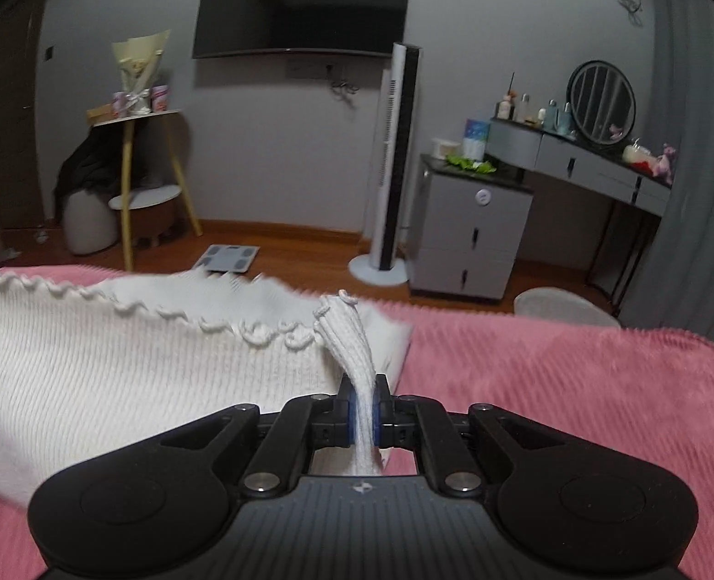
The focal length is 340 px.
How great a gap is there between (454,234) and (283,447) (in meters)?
1.25

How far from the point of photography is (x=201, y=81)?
4.385 ft

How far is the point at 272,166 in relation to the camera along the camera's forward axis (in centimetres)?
158.3

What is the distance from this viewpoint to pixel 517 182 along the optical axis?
1.15 m

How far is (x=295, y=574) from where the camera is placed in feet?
0.11

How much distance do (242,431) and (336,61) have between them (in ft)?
5.33

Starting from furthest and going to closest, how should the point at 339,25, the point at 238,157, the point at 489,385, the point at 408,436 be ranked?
the point at 238,157, the point at 339,25, the point at 489,385, the point at 408,436

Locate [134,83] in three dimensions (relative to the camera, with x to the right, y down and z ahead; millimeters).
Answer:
(-980, -919, 1061)

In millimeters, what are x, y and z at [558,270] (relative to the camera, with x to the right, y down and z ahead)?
(1138, -119, 1699)

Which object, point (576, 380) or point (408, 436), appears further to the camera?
point (576, 380)

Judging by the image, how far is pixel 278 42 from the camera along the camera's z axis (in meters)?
1.17

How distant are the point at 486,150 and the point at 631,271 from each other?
39.14 inches

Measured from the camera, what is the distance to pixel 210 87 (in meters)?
1.36

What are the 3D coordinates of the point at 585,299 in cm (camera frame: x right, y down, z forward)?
(124.2, 4.1, 156.2)

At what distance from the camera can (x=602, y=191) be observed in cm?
107.5

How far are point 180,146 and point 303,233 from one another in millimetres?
830

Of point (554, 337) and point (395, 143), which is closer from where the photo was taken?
point (554, 337)

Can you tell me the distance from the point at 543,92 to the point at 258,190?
57.83 inches

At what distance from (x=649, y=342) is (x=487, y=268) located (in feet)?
3.02

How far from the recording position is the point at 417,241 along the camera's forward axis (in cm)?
131.9

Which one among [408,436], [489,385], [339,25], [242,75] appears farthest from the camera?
[242,75]

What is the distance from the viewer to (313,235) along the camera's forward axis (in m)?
1.74

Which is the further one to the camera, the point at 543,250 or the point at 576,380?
the point at 543,250
